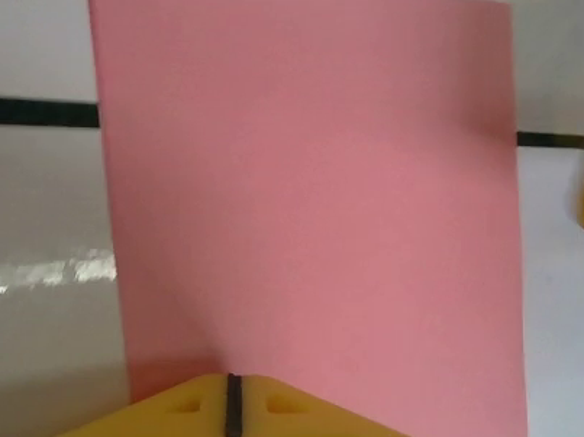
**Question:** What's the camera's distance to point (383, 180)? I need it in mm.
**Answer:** 124 mm

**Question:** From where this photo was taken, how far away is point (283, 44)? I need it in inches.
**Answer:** 4.2 in

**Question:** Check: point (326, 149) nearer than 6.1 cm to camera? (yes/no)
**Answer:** no

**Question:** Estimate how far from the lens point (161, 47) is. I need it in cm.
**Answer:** 9.0 cm

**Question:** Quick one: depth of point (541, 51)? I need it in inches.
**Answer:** 6.4 in

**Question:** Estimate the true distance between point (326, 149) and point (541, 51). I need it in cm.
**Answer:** 8.4 cm

